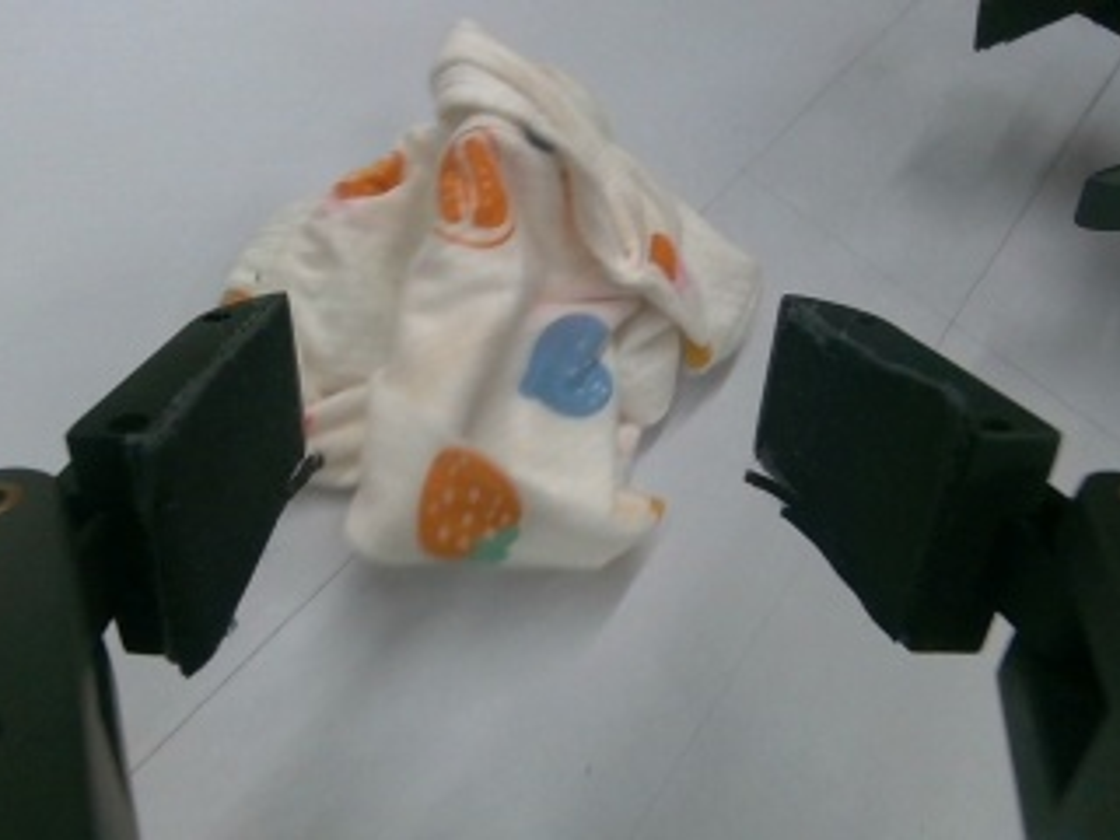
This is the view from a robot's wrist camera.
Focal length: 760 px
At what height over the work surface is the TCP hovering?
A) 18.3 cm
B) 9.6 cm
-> B
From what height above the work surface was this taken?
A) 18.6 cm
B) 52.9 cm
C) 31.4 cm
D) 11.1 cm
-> A
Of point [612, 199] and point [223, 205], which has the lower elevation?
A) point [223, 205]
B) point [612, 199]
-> A
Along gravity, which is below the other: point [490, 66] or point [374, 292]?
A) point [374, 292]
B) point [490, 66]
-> A
